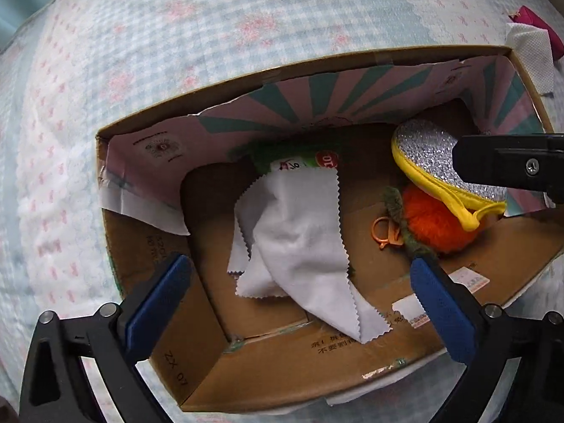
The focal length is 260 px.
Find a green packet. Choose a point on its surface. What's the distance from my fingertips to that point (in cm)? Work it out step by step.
Where the fingertips would meet: at (301, 249), depth ≈ 13.1 cm
Green packet: at (270, 157), depth ≈ 18.5 cm
Ahead = object depth − fingertip depth = 18.5 − 13.1 = 5.4 cm
Right of the fingertips ≈ -2.3 cm
Down from the fingertips ≈ -5.2 cm
Straight-line distance = √(ahead² + right² + down²) = √(5.4² + (-2.3)² + (-5.2)²) = 7.8 cm
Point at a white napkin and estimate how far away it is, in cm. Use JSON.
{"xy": [288, 249], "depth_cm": 15.9}
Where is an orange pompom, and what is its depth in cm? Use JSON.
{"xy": [434, 226], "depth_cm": 16.5}
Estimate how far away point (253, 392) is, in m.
0.109
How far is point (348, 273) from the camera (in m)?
0.208
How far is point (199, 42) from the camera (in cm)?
23.8
